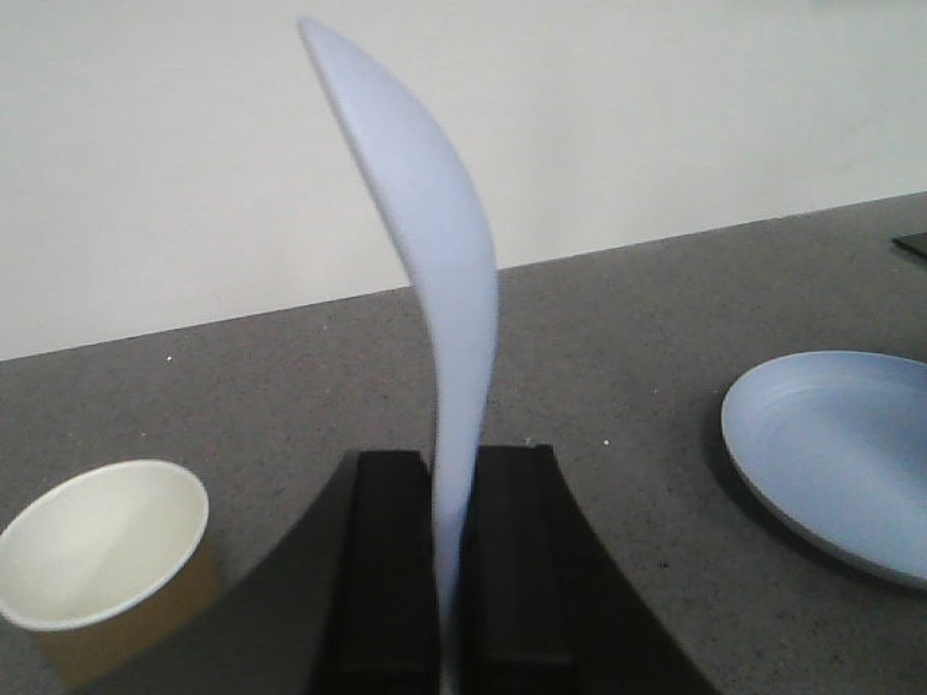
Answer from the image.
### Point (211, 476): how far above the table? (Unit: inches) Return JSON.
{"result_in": 0.0}

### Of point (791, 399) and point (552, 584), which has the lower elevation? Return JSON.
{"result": "point (791, 399)"}

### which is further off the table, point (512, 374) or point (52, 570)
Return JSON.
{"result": "point (52, 570)"}

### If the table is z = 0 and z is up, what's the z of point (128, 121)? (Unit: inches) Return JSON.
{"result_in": 8.0}

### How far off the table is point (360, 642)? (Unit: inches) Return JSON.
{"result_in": 11.6}

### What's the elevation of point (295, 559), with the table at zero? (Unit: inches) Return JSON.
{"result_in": 11.7}

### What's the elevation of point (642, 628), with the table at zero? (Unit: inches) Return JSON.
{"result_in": 11.6}

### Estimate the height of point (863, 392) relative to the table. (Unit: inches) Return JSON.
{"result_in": 0.7}

